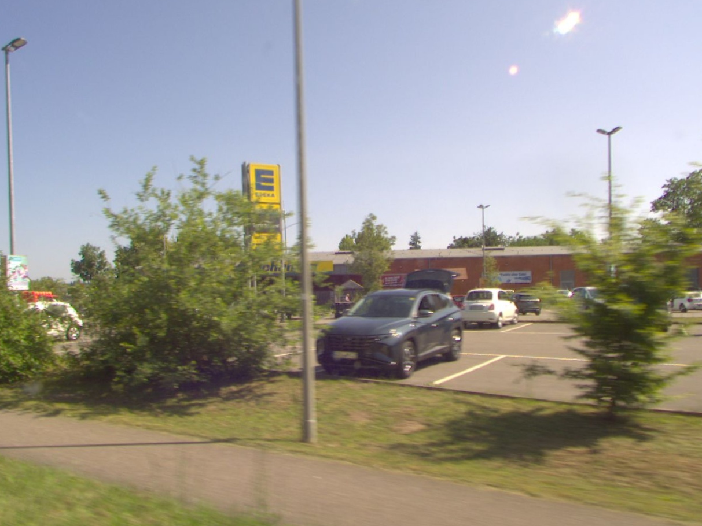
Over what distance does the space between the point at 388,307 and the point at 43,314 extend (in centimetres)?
822

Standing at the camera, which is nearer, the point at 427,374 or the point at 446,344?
the point at 427,374

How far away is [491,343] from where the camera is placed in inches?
663

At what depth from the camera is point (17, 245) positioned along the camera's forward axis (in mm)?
14548

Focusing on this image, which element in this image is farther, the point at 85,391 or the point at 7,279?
the point at 7,279

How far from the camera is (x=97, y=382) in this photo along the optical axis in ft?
38.3

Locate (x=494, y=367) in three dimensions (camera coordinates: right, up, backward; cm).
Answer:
(304, -215, -1214)

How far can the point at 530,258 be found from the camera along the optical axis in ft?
205

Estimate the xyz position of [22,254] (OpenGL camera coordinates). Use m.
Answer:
(-8.71, 0.23, -14.61)

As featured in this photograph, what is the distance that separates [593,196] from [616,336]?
1736 millimetres

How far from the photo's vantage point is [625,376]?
695cm

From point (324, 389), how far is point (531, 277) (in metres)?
56.2

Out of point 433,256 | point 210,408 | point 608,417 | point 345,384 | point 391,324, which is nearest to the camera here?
point 608,417

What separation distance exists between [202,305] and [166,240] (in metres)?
2.24

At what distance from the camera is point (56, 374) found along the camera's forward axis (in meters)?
12.8

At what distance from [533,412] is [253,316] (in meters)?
4.74

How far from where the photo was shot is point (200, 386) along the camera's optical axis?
10260 mm

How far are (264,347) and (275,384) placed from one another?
1.08m

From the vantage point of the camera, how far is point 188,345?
34.2 feet

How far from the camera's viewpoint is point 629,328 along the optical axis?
23.3 feet

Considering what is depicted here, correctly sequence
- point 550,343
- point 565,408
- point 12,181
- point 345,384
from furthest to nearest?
1. point 550,343
2. point 12,181
3. point 345,384
4. point 565,408

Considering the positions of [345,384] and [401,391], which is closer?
[401,391]

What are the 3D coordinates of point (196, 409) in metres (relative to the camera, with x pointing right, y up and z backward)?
(-2.55, -2.32, -9.12)
